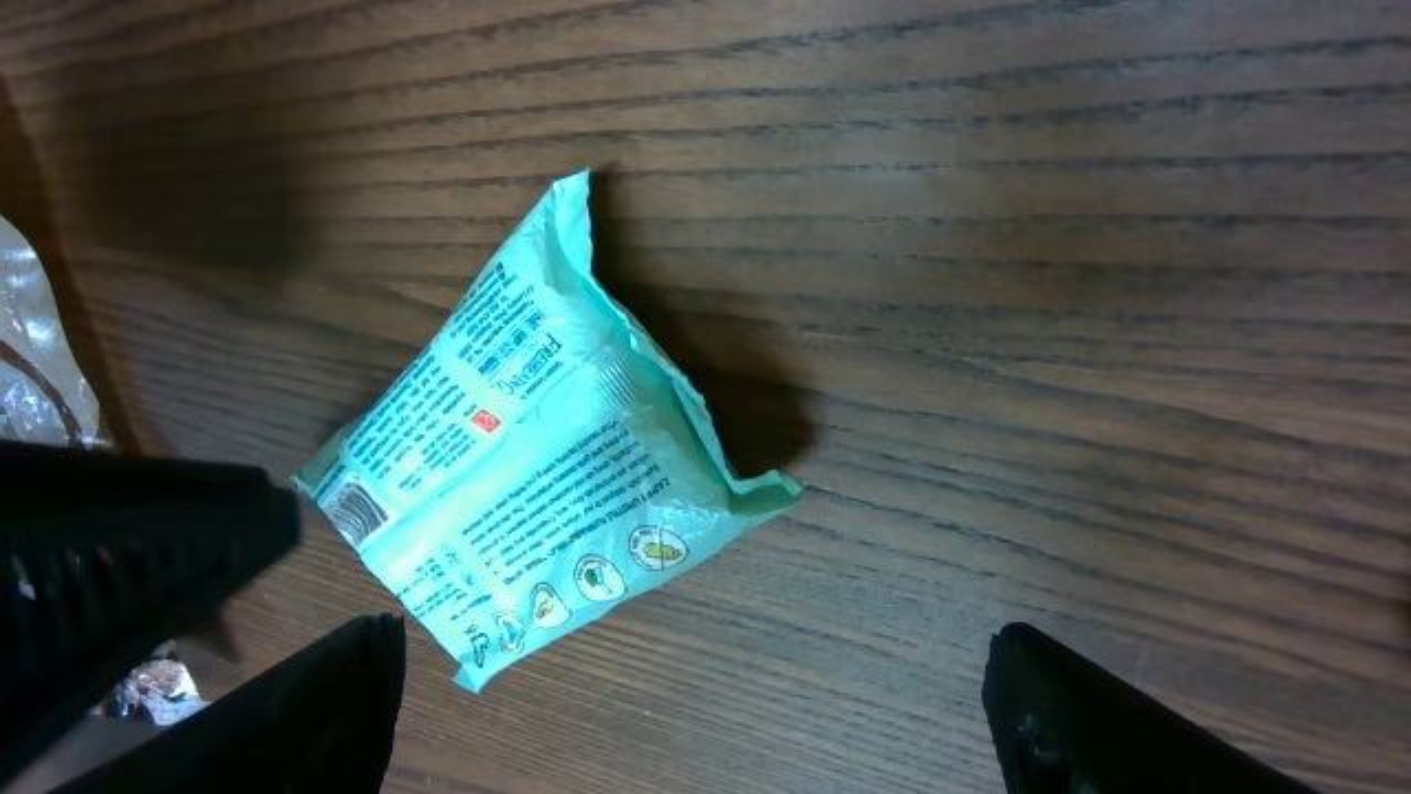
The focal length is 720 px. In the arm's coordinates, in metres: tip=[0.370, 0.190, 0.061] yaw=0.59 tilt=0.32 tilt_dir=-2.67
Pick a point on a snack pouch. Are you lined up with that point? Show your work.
Snack pouch: pixel (525, 488)
Where the gripper would land: (785, 473)
Error right in the image ≈ -0.056 m
Error up in the image ≈ -0.010 m
Image right, in the arm's axes = (cos(yaw), sin(yaw)) = (cos(0.59), sin(0.59)) = (0.831, 0.556)
Image up, in the arm's axes = (-sin(yaw), cos(yaw)) = (-0.556, 0.831)
Move = error right · image right + error up · image up = -0.056 · (0.831, 0.556) + (-0.010) · (-0.556, 0.831) = (-0.041, -0.039) m
New position = tip + move = (0.370, 0.190) + (-0.041, -0.039) = (0.329, 0.151) m
Distance to move = √((-0.041)² + (-0.039)²) = 0.057 m
Lined up (within 0.02 m)? 0.057 ≥ 0.02, so no
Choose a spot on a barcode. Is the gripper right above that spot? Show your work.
Barcode: pixel (356, 510)
Where the gripper would land: (785, 473)
Error right in the image ≈ -0.108 m
Error up in the image ≈ -0.028 m
Image right, in the arm's axes = (cos(yaw), sin(yaw)) = (cos(0.59), sin(0.59)) = (0.831, 0.556)
Image up, in the arm's axes = (-sin(yaw), cos(yaw)) = (-0.556, 0.831)
Move = error right · image right + error up · image up = -0.108 · (0.831, 0.556) + (-0.028) · (-0.556, 0.831) = (-0.074, -0.083) m
New position = tip + move = (0.370, 0.190) + (-0.074, -0.083) = (0.296, 0.107) m
Distance to move = √((-0.074)² + (-0.083)²) = 0.111 m
Lined up (within 0.02 m)? 0.111 ≥ 0.02, so no
